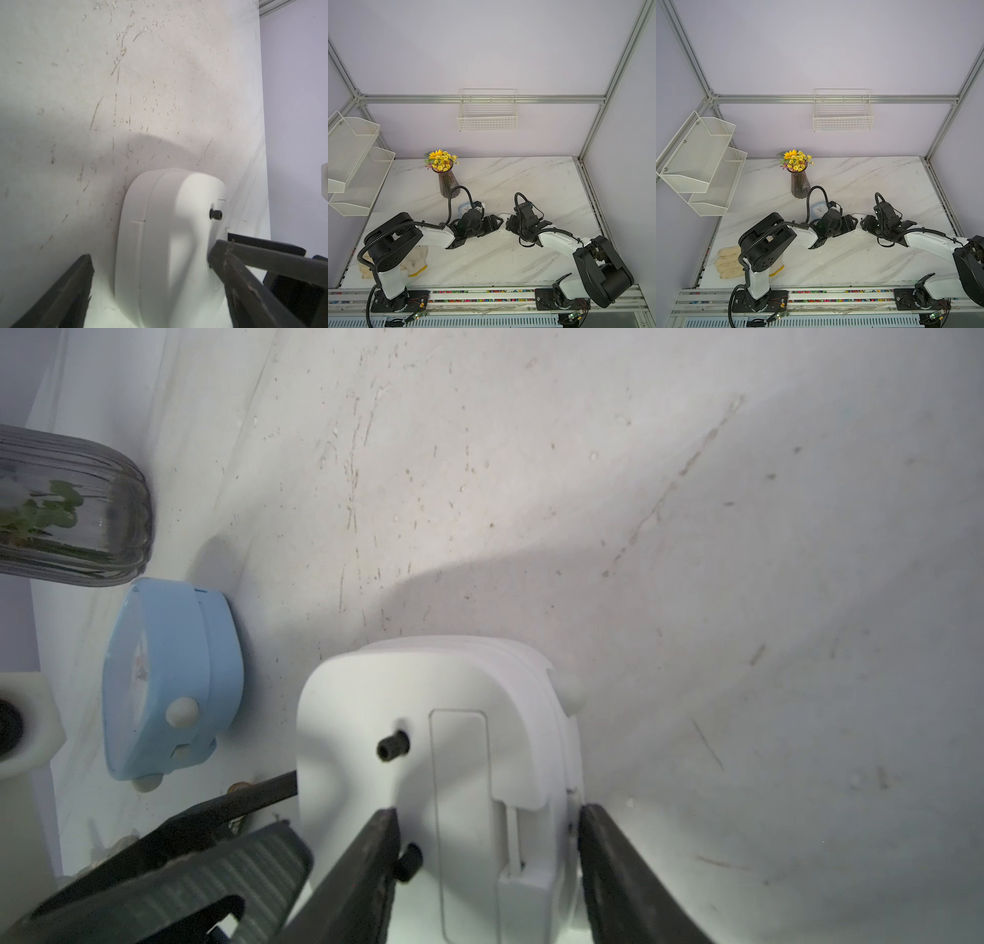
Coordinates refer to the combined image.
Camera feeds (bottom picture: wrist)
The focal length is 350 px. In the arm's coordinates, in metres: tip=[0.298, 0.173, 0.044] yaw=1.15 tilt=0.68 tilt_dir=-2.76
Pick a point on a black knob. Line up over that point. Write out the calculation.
Black knob: pixel (392, 746)
Spot straight below the gripper: (487, 826)
Error right in the picture ≈ -0.019 m
Error up in the picture ≈ 0.022 m
Picture right, in the arm's axes = (cos(yaw), sin(yaw)) = (cos(1.15), sin(1.15)) = (0.408, 0.913)
Picture up, in the arm's axes = (-sin(yaw), cos(yaw)) = (-0.913, 0.408)
Move = error right × picture right + error up × picture up = -0.019 × (0.408, 0.913) + 0.022 × (-0.913, 0.408) = (-0.028, -0.008) m
New position = tip + move = (0.298, 0.173) + (-0.028, -0.008) = (0.270, 0.165) m
Length of the move = √((-0.028)² + (-0.008)²) = 0.029 m
Lined up to begin with (within 0.02 m)? 0.029 ≥ 0.02, so no
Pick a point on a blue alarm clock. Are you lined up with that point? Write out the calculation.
Blue alarm clock: pixel (169, 681)
Spot straight below the gripper: (487, 826)
Error right in the picture ≈ -0.170 m
Error up in the picture ≈ 0.025 m
Picture right, in the arm's axes = (cos(yaw), sin(yaw)) = (cos(1.15), sin(1.15)) = (0.408, 0.913)
Picture up, in the arm's axes = (-sin(yaw), cos(yaw)) = (-0.913, 0.408)
Move = error right × picture right + error up × picture up = -0.170 × (0.408, 0.913) + 0.025 × (-0.913, 0.408) = (-0.092, -0.145) m
New position = tip + move = (0.298, 0.173) + (-0.092, -0.145) = (0.206, 0.028) m
Length of the move = √((-0.092)² + (-0.145)²) = 0.172 m
Lined up (within 0.02 m)? 0.172 ≥ 0.02, so no
